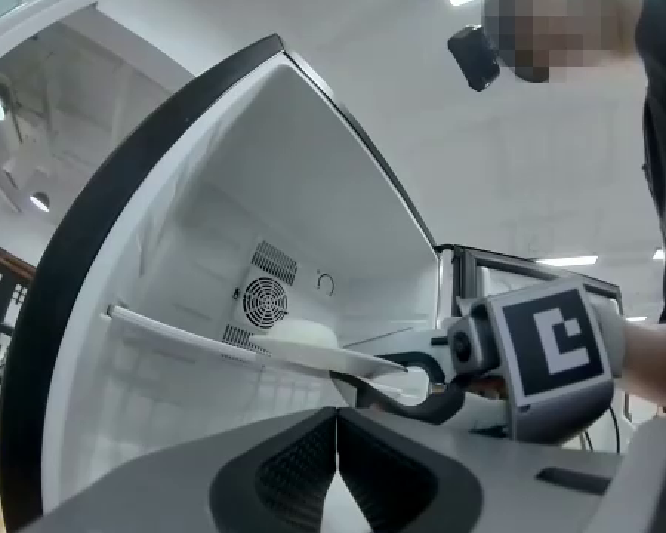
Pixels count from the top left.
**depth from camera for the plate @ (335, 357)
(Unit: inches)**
I'd say 6.1 in.

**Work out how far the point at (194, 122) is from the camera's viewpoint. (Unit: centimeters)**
Roughly 10.3 cm from the viewpoint.

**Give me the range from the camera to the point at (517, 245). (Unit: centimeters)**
326.4 cm.

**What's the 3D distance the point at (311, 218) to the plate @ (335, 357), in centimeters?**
Roughly 24.3 cm in a straight line.

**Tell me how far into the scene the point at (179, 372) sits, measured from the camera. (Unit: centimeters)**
The point at (179, 372) sits about 23.0 cm away.

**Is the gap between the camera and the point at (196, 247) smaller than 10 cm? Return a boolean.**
false

